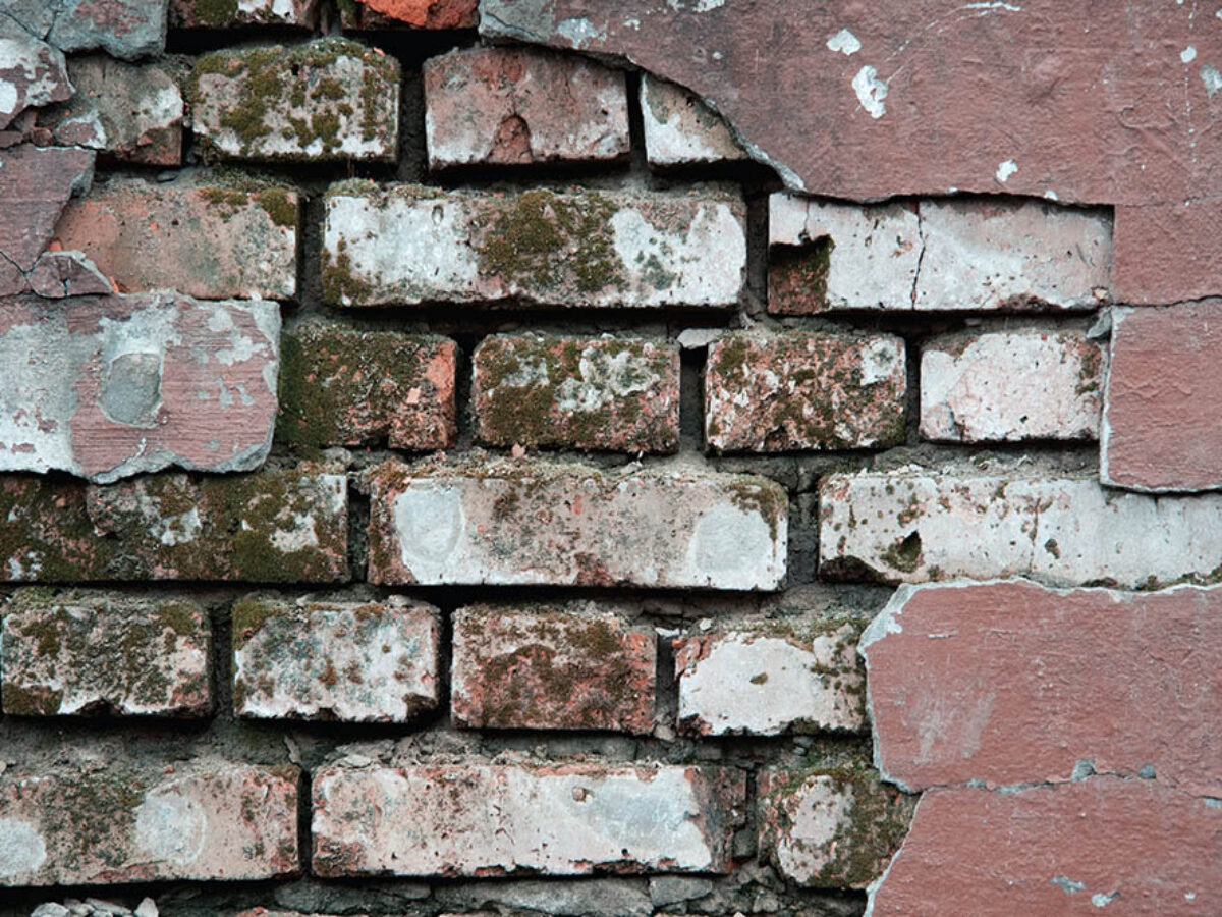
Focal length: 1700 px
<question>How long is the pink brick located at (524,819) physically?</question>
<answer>250 millimeters.</answer>
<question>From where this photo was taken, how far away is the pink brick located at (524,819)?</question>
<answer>989 millimeters.</answer>
